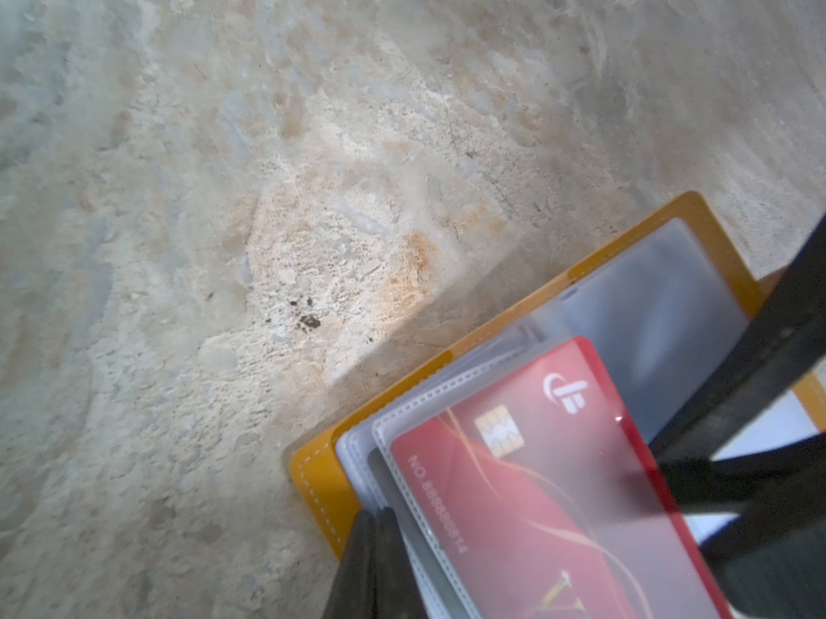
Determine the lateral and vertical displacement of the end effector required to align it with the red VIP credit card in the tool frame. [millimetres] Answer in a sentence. Lining up the fingers on the red VIP credit card means moving them 40 mm to the right and 20 mm up.
